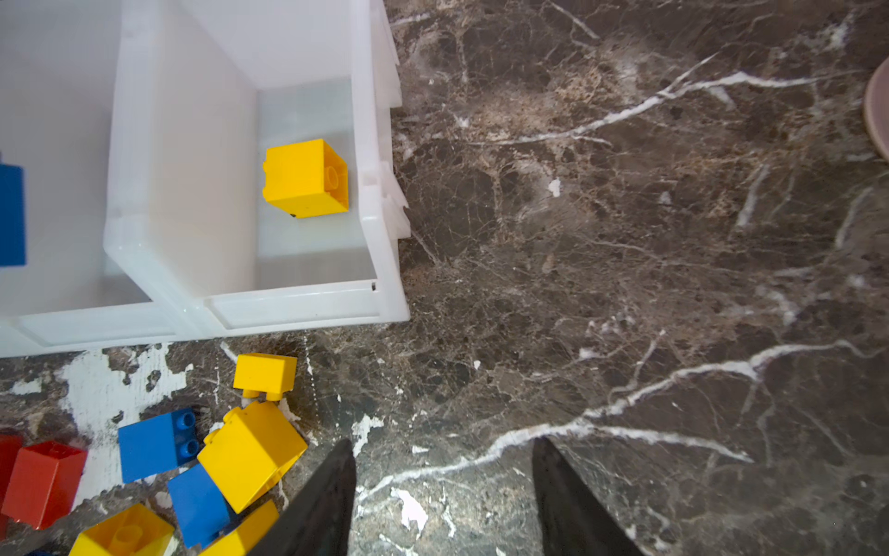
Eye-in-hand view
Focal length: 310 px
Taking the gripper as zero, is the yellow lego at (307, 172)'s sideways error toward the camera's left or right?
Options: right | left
left

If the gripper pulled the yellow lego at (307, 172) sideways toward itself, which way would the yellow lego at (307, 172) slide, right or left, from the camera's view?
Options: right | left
right

